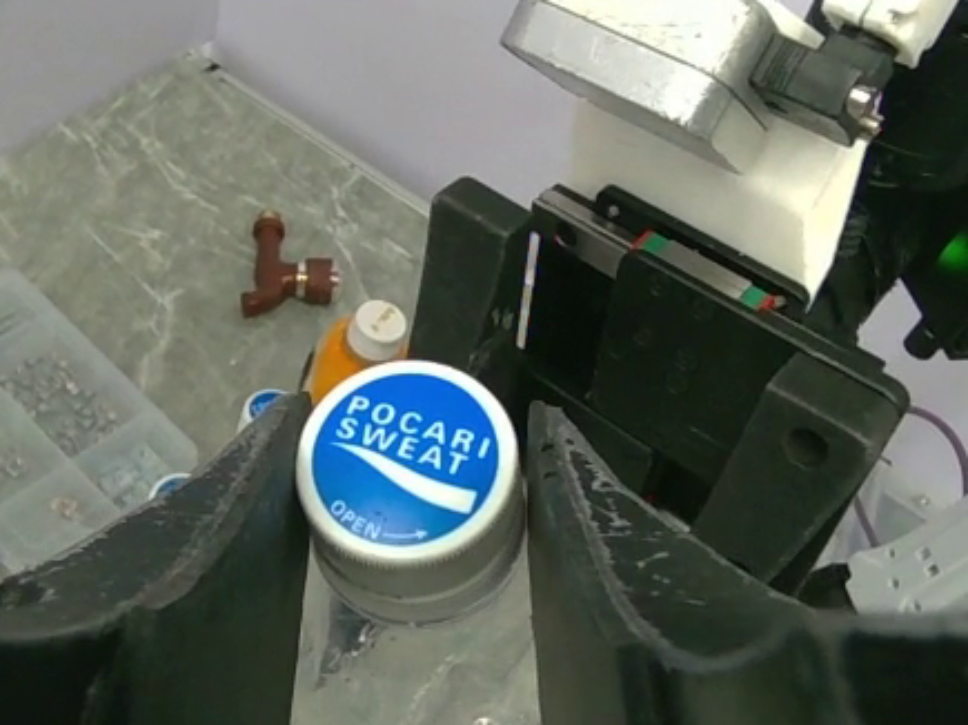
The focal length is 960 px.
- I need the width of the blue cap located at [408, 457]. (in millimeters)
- around 28 millimeters
